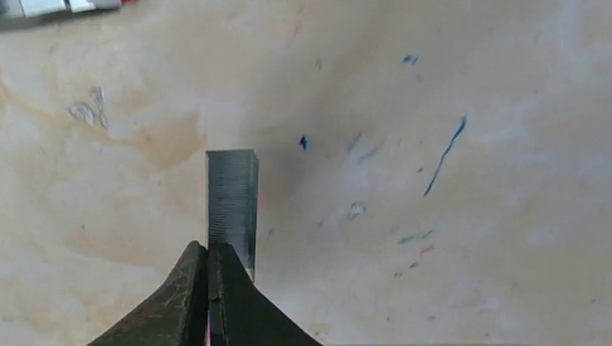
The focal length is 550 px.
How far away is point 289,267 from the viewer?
17.1cm

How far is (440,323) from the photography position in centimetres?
17.9

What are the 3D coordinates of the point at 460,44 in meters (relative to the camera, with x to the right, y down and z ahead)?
(0.039, -0.033, 0.147)

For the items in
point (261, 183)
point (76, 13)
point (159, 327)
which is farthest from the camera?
point (261, 183)

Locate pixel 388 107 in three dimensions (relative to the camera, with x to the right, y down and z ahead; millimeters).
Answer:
(22, -18, 153)

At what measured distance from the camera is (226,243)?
13.8cm

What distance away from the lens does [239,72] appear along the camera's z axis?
148mm

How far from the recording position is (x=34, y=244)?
0.546ft

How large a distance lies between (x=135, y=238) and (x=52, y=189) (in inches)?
1.18

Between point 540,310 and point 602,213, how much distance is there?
0.115 ft

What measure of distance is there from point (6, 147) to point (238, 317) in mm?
107

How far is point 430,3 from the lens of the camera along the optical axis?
14.3cm

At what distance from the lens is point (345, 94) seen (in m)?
0.151

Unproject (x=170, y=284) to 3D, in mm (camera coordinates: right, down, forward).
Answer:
(-26, 22, 103)

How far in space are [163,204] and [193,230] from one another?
1.3 cm

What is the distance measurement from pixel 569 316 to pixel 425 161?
0.229ft

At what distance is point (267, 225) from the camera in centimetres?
16.5

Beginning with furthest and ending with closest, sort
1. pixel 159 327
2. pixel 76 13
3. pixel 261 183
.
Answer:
1. pixel 261 183
2. pixel 76 13
3. pixel 159 327

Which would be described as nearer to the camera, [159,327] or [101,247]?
[159,327]

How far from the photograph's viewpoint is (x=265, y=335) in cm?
8.3

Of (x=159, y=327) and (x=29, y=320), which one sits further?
(x=29, y=320)

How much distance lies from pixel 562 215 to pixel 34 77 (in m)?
0.156
